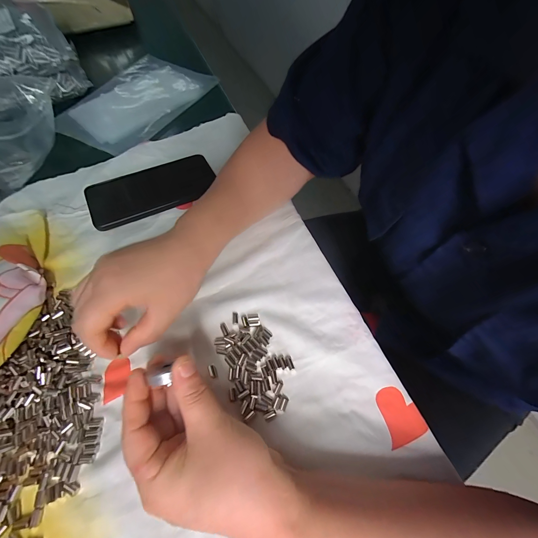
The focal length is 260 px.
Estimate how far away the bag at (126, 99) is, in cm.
46.6
